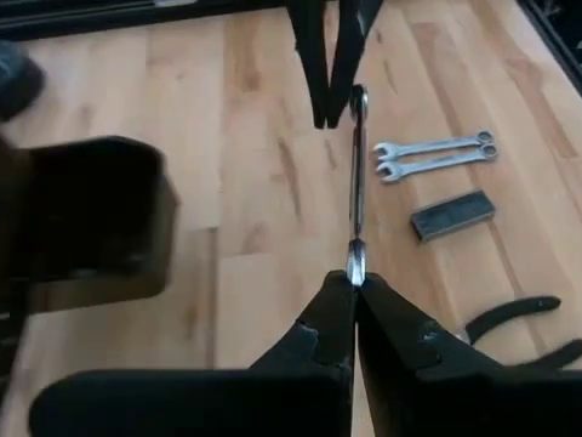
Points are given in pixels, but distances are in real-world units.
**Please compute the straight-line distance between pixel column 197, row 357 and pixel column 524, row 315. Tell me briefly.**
Roughly 9.3 in.

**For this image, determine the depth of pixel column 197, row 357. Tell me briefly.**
Depth: 11.3 in.

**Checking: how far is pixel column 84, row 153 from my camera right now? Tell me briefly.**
I'd estimate 10.7 in.

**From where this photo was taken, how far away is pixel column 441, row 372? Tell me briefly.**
It's about 2.1 in away.

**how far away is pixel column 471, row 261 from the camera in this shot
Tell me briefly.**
That's 11.7 in.

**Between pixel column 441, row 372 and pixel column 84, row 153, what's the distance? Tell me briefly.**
approx 10.9 in

